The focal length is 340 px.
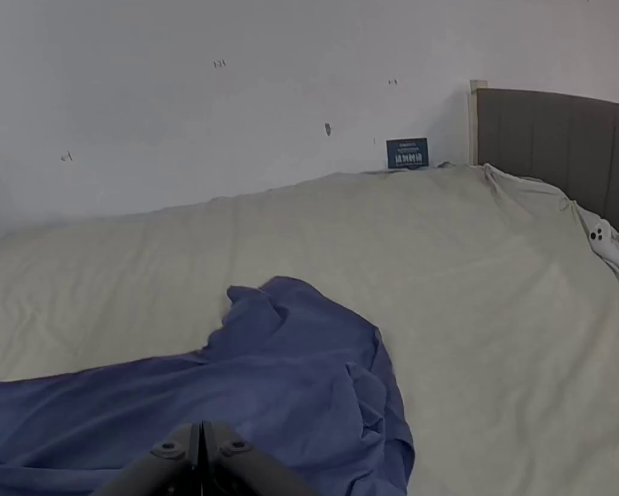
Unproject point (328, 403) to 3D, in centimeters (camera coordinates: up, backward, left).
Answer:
(-15.2, -32.0, -2.6)

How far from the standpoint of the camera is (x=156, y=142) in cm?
110.3

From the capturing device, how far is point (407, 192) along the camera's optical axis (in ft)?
3.16

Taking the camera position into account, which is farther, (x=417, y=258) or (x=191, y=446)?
(x=417, y=258)

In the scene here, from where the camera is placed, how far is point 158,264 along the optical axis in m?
0.66

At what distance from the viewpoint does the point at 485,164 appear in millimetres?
1091

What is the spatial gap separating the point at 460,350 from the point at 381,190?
67.0 centimetres

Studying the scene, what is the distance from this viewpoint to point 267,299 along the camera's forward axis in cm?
48.3

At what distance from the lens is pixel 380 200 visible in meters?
0.92

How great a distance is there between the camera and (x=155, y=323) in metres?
0.47

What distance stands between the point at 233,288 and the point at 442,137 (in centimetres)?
115.9

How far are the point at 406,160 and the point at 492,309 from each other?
956mm

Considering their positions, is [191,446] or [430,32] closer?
[191,446]

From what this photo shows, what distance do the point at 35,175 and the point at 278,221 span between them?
103.2cm

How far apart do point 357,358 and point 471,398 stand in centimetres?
13.9

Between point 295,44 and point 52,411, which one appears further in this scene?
point 295,44

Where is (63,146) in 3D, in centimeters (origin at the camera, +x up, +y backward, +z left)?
(41.4, -101.9, 89.7)

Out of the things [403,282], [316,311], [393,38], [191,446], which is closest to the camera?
[191,446]

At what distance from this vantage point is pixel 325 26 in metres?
1.07

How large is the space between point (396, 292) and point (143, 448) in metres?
0.41

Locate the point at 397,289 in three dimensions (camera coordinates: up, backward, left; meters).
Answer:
(-0.062, -0.528, -0.139)

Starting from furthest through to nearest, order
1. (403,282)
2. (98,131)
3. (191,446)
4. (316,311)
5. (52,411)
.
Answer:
1. (98,131)
2. (403,282)
3. (316,311)
4. (52,411)
5. (191,446)

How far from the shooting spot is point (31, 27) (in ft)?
2.66
